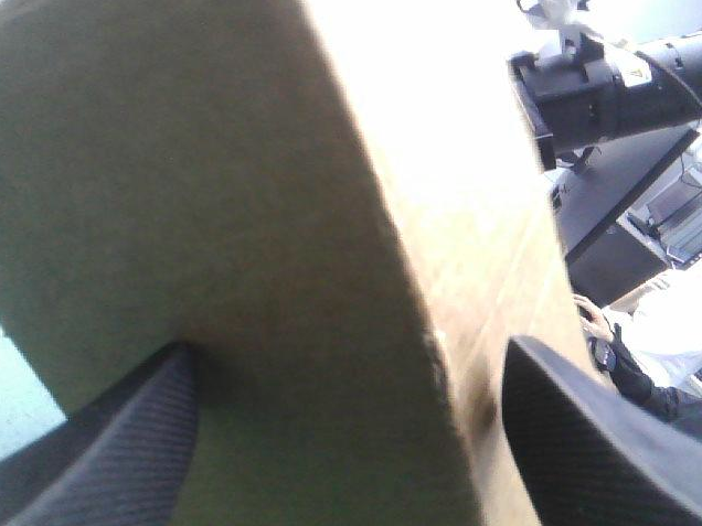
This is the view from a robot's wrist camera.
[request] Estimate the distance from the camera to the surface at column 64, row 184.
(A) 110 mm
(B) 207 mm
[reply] (A)
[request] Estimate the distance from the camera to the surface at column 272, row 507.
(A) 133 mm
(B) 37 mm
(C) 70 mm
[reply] (A)
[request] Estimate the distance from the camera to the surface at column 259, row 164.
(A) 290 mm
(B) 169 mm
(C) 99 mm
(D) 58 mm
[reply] (C)
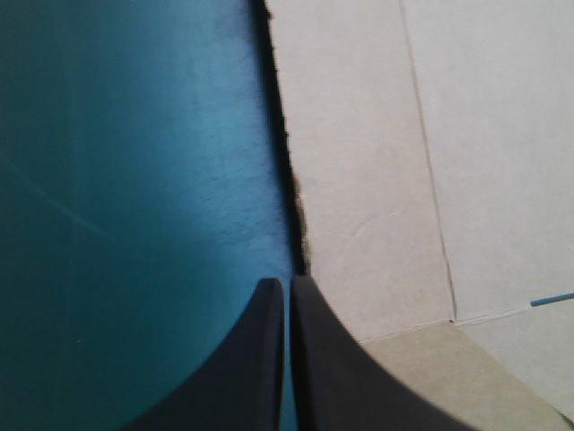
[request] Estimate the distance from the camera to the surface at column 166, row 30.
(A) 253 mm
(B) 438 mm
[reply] (A)
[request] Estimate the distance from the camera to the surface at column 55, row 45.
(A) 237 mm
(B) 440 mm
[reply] (A)
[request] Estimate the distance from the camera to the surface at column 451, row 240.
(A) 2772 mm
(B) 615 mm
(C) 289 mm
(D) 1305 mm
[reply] (C)
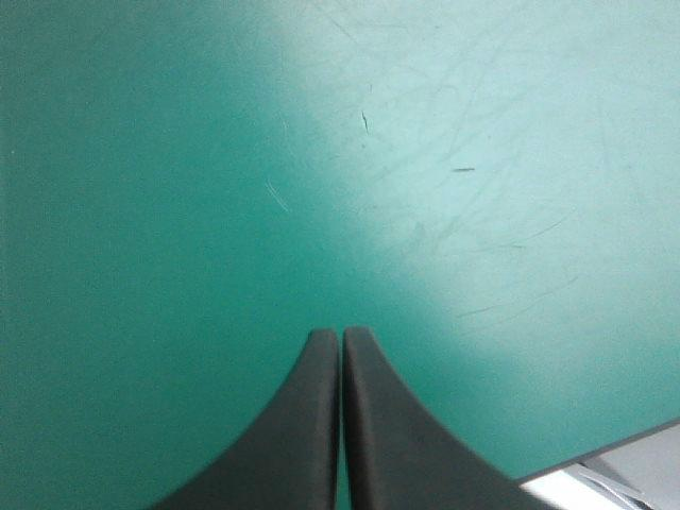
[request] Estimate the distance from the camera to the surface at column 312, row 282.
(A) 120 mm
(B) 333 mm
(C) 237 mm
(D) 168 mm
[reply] (C)
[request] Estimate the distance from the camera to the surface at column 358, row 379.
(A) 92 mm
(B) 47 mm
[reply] (A)
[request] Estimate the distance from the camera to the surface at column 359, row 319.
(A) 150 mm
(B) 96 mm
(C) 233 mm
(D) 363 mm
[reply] (C)
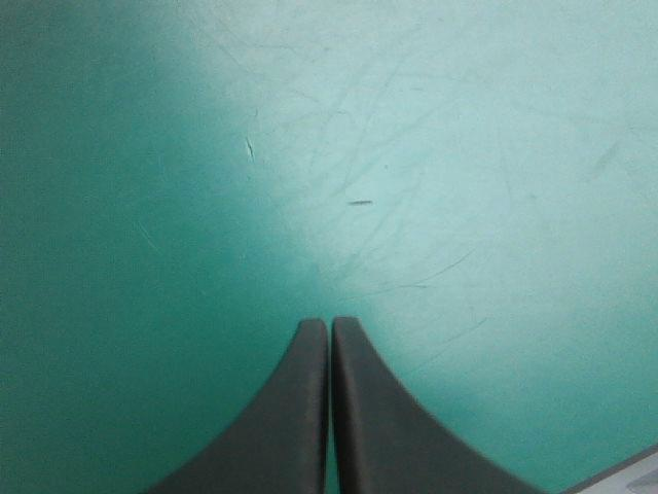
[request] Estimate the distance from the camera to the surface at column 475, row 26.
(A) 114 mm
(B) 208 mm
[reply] (B)
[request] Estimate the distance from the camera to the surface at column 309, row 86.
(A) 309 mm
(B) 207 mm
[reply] (B)
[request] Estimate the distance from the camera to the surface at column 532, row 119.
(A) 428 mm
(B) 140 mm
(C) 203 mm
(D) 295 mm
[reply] (C)
